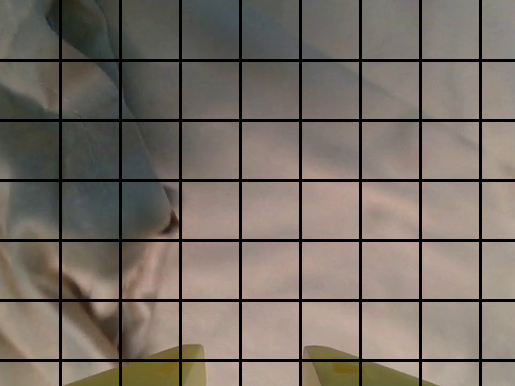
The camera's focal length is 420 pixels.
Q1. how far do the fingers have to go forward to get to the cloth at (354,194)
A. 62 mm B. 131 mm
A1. A

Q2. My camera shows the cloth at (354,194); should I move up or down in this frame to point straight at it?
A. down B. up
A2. B

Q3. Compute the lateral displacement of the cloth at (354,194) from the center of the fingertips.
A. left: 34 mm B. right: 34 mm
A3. B

